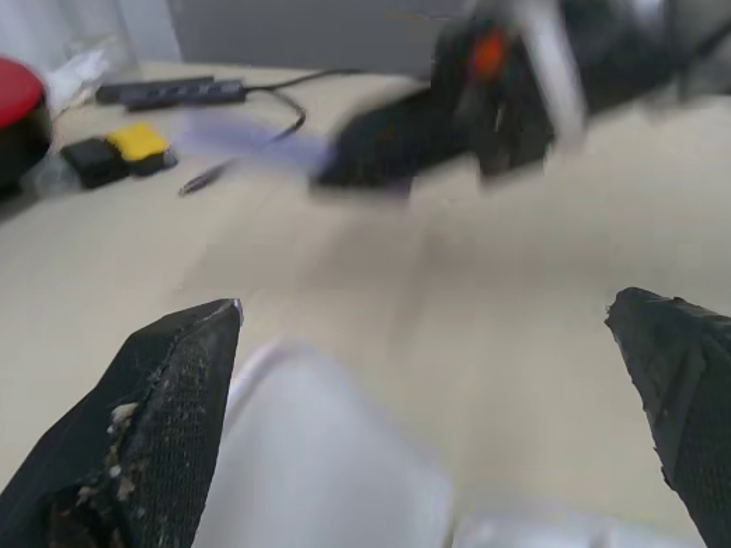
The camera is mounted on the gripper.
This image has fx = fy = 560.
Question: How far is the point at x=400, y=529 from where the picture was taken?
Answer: 197 mm.

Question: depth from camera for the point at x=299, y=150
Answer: 244 mm.

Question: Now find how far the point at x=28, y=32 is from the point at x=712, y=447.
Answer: 703 mm.

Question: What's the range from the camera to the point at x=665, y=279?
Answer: 290 mm.

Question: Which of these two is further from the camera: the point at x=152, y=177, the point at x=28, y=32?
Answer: The point at x=28, y=32.

